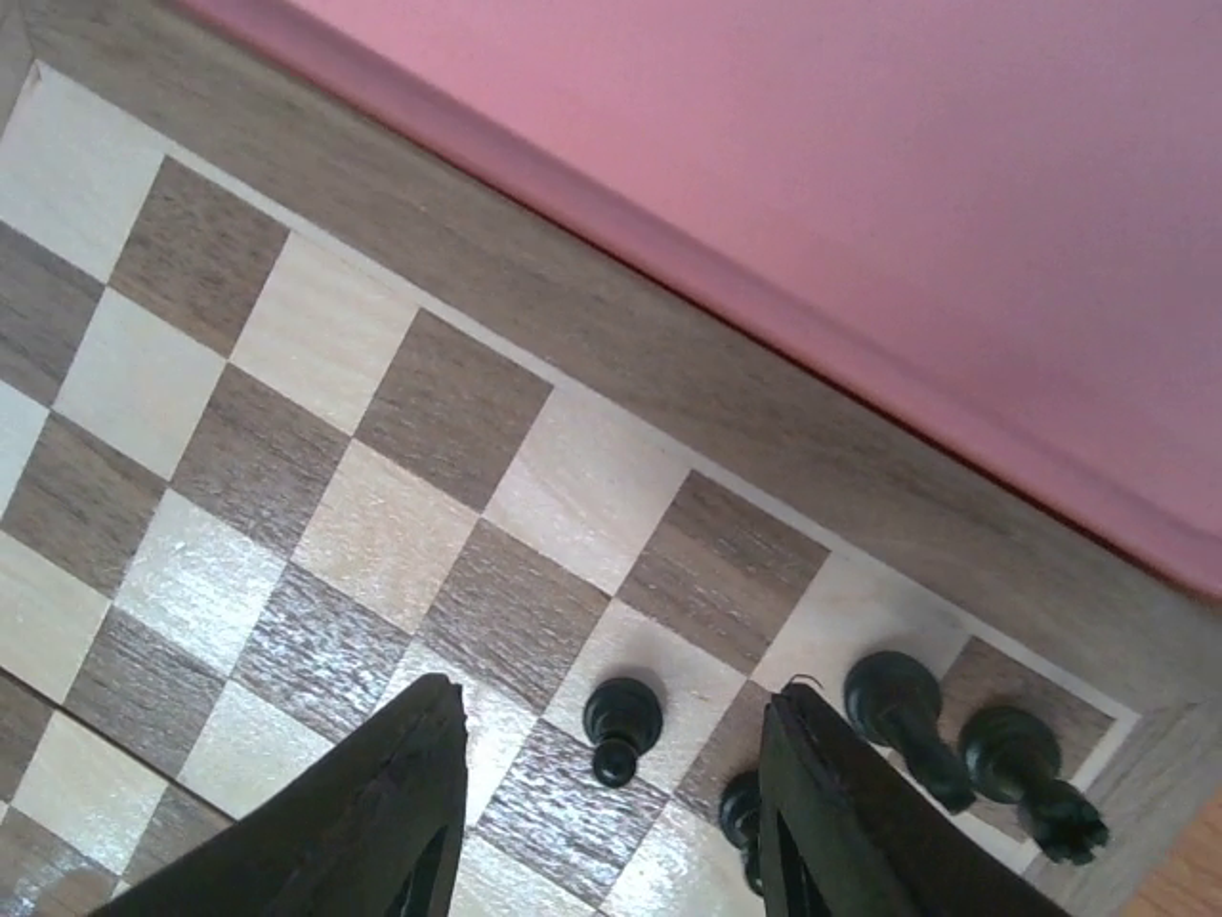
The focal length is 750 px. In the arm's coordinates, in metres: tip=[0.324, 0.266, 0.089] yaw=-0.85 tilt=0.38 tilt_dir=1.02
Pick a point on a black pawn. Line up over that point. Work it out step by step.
Black pawn: at (621, 717)
Spot straight below the gripper: (652, 608)
Offset right in the picture ≈ -0.005 m
Offset up in the picture ≈ -0.018 m
Picture right, in the arm's axes = (cos(yaw), sin(yaw)) = (cos(-0.85), sin(-0.85)) = (0.660, -0.751)
Picture up, in the arm's axes = (-sin(yaw), cos(yaw)) = (0.751, 0.660)
Move = offset right × picture right + offset up × picture up = -0.005 × (0.660, -0.751) + (-0.018) × (0.751, 0.660) = (-0.017, -0.008) m
Goal = tip + move = (0.324, 0.266) + (-0.017, -0.008) = (0.307, 0.258) m
Distance to move = √((-0.017)² + (-0.008)²) = 0.019 m
Lined up before the move (within 0.02 m)? 0.019 < 0.02, so yes
